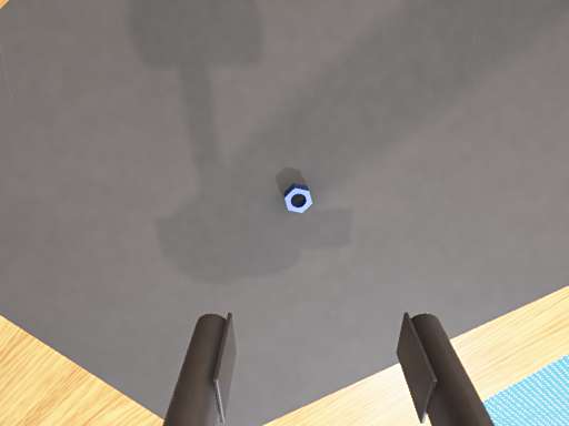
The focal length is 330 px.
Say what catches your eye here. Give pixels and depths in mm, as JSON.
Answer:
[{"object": "nut", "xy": [300, 204], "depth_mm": 218}]

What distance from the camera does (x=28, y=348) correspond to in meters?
0.269

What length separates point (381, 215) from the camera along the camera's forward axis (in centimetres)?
23.2

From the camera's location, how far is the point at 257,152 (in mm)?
204

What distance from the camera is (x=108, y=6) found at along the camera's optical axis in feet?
0.535

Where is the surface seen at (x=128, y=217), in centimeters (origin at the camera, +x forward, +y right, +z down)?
(21.9, -10.3, 0.3)

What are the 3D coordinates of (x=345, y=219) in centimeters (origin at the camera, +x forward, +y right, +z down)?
(23.1, 4.2, 0.4)

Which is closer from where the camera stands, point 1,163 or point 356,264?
point 1,163

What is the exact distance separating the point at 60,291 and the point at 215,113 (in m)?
0.176

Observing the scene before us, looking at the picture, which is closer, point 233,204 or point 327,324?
point 233,204

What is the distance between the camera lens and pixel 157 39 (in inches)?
6.75

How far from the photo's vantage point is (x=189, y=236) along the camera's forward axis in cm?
22.9

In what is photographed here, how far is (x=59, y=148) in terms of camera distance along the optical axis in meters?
0.194

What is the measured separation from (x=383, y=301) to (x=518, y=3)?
211mm

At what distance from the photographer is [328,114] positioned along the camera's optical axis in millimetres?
196

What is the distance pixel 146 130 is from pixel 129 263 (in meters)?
0.099

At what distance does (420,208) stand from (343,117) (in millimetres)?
87

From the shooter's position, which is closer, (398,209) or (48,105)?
(48,105)
